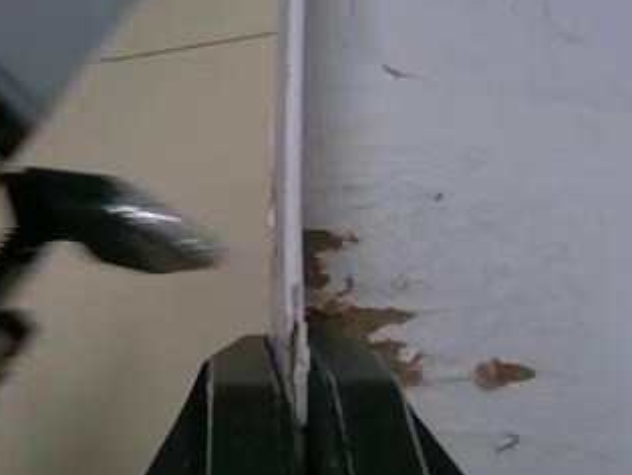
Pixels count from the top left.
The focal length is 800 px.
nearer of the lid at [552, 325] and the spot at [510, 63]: lid at [552, 325]
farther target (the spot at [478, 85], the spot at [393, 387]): spot at [478, 85]
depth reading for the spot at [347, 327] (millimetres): 118
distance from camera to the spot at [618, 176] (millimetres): 148
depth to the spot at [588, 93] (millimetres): 155
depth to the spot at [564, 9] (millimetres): 162
